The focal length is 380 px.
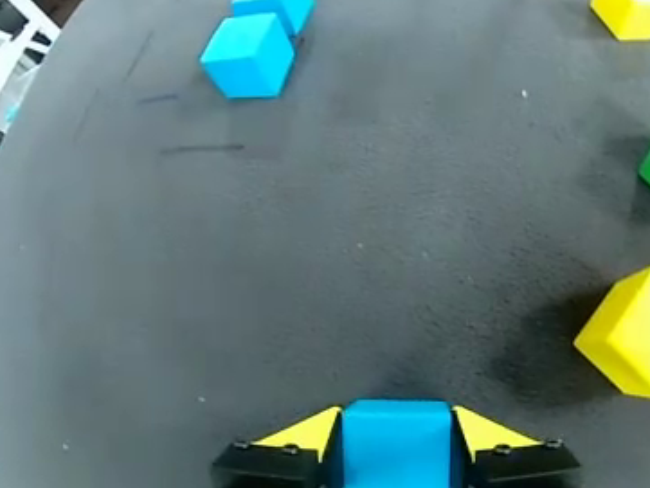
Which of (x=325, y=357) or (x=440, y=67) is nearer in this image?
(x=325, y=357)

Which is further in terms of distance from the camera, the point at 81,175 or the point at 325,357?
the point at 81,175

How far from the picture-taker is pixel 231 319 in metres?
0.15

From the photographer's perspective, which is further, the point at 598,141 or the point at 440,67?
the point at 440,67

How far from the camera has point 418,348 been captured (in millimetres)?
123

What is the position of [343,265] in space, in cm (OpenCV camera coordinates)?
(0.7, 0.8, 13.9)

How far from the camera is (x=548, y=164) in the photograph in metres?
0.13

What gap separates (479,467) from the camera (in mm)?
61

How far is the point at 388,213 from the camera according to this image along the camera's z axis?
14.0 cm

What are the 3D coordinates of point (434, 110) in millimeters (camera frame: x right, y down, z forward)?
(44, -57, 148)

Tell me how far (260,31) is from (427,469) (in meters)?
0.18

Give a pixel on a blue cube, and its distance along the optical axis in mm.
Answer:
(397, 454), 90 mm

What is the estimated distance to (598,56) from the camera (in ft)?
0.44

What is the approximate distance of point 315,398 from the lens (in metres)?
0.13

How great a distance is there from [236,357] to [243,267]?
0.117ft

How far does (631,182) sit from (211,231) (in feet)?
0.59

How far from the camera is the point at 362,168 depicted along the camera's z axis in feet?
0.49

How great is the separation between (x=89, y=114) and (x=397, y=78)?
0.21m
